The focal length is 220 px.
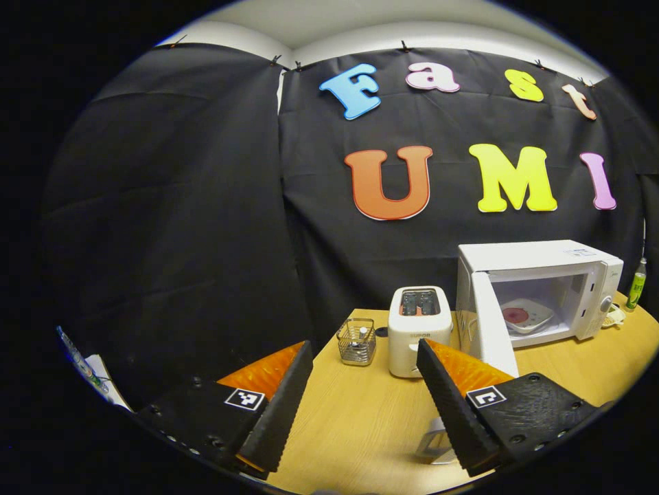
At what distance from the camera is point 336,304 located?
2.732 ft

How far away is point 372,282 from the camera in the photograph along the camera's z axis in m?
0.75

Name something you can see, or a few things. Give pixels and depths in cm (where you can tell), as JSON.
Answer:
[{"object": "desk", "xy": [357, 419]}, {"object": "food", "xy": [524, 315], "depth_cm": 35.9}, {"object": "white toaster", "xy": [419, 328], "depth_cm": 32.1}, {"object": "small wire basket", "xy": [356, 340]}, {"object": "microwave oven", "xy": [539, 289]}]

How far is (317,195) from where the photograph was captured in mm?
769

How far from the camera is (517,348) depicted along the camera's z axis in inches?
12.39

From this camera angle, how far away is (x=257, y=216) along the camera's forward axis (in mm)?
699

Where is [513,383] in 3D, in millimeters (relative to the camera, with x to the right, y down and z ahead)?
(76, 70, 52)

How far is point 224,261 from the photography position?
627 millimetres

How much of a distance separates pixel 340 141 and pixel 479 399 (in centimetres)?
85.0

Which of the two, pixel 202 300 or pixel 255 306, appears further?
pixel 255 306

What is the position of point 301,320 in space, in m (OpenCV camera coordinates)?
(-0.120, 0.318, 0.815)

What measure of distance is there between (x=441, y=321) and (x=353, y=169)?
0.62m

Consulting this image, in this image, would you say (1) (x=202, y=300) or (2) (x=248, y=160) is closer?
(1) (x=202, y=300)

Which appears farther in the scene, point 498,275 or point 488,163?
point 488,163

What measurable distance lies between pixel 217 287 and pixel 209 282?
1.18 inches

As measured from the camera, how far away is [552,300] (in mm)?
329

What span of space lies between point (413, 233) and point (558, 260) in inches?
18.52

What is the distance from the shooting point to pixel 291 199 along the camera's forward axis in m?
0.78
